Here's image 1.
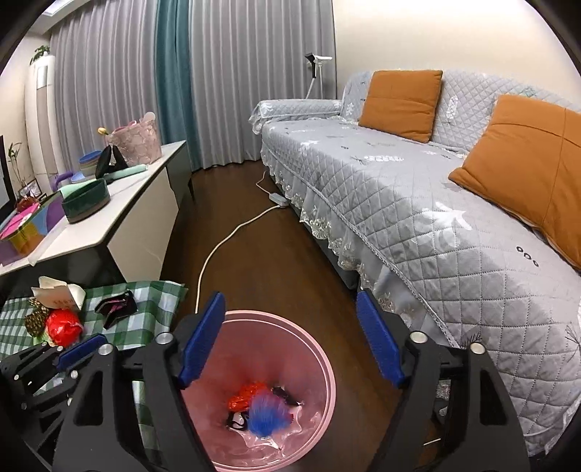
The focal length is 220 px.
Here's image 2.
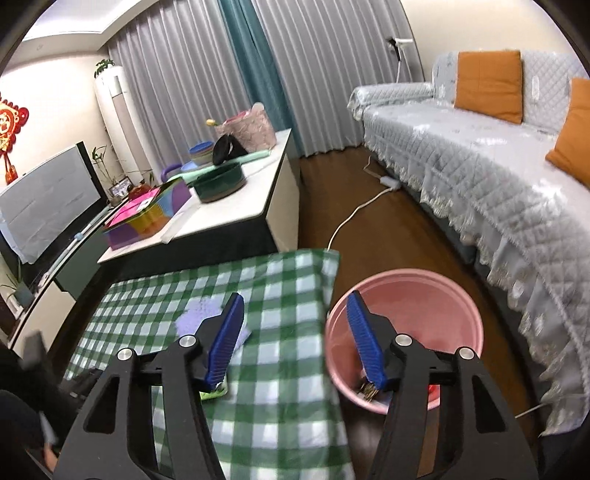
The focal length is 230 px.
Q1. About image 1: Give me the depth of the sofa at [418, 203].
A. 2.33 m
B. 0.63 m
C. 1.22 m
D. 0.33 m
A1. D. 0.33 m

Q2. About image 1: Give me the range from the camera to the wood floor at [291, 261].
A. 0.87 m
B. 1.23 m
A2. A. 0.87 m

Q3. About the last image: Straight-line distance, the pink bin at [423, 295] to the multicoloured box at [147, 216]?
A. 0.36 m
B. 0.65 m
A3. B. 0.65 m

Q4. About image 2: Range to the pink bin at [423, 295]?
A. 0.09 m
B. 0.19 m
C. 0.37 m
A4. C. 0.37 m

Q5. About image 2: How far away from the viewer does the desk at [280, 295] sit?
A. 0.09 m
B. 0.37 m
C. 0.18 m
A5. B. 0.37 m

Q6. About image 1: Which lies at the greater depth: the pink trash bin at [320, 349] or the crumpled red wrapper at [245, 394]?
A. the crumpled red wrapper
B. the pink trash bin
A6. A. the crumpled red wrapper

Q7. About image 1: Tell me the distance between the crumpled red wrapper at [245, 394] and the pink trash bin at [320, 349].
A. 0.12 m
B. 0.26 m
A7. B. 0.26 m

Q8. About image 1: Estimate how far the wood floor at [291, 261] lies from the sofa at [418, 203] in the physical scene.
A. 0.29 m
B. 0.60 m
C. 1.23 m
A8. B. 0.60 m

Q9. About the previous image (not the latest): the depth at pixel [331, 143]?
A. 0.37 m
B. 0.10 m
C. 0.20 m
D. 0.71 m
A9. D. 0.71 m

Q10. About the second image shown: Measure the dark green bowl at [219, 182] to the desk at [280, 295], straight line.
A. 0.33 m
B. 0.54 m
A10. A. 0.33 m

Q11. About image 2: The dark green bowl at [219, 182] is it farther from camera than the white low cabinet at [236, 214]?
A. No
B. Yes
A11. B. Yes

